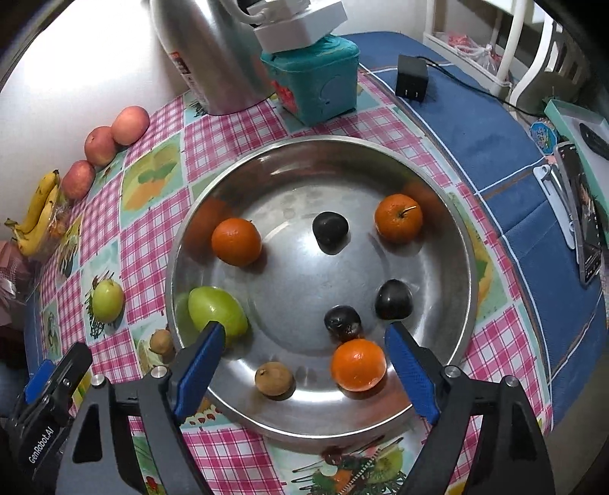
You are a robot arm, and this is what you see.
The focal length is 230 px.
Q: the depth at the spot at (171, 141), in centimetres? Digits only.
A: 26.3
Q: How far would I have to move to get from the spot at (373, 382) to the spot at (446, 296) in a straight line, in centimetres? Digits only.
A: 8.1
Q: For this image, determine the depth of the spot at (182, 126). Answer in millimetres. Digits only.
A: 271
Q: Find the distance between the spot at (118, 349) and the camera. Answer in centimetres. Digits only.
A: 19.9
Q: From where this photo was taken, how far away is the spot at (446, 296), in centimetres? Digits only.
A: 14.7
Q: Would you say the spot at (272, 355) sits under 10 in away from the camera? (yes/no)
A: Yes.
